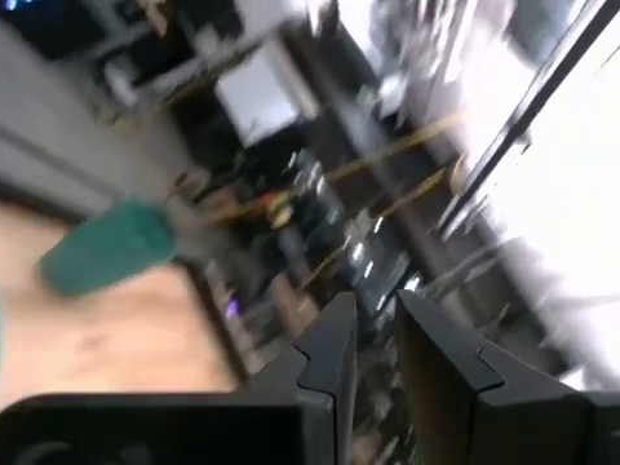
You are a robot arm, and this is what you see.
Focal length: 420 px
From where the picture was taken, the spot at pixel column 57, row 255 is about 16.4 inches away.
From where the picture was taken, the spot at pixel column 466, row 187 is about 133.8 inches away.
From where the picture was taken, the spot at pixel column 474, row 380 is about 2.4 inches away.
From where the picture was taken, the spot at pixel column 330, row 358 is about 2.7 inches away.
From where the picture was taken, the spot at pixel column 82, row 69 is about 151.3 inches away.
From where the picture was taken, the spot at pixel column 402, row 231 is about 192.1 inches away.
